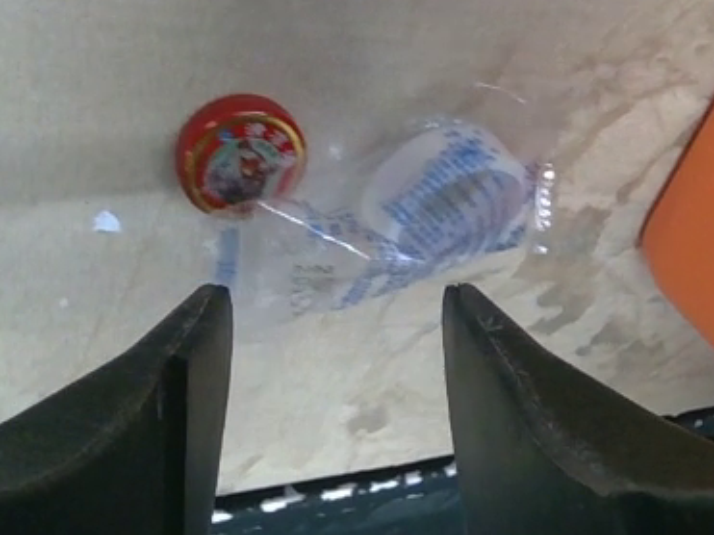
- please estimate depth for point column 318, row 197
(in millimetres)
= 184
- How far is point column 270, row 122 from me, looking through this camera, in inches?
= 6.3
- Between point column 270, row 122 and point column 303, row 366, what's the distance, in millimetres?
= 79
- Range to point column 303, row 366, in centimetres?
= 21.8
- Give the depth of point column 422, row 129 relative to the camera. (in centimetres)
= 18.3
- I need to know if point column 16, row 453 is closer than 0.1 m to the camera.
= yes
